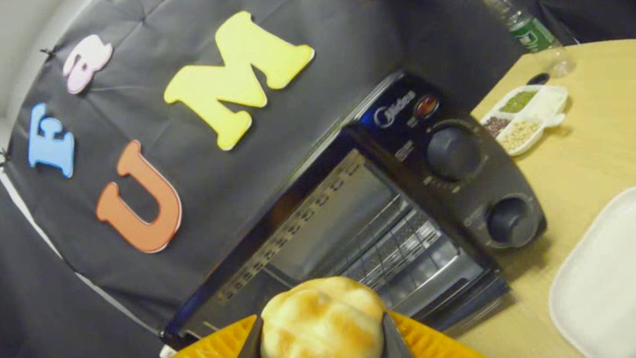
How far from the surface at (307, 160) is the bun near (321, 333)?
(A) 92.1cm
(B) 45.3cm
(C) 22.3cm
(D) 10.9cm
D
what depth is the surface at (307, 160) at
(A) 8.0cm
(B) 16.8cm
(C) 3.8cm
B
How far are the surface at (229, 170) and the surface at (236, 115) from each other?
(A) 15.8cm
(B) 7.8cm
A
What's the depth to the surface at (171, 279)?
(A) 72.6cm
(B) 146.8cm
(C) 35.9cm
A
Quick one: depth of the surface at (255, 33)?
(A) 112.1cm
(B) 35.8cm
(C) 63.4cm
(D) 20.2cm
C
